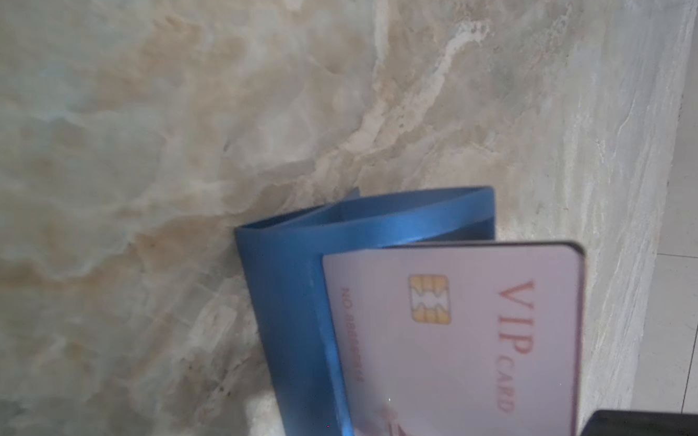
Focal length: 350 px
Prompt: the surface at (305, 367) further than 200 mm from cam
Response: no

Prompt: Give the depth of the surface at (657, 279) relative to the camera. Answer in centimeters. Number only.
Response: 54.1

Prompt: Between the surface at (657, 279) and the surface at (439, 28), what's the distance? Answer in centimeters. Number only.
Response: 61.0

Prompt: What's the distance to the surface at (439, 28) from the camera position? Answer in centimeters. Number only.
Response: 13.6

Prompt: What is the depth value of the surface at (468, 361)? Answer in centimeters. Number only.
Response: 7.6

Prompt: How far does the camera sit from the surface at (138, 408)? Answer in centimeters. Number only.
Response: 7.1

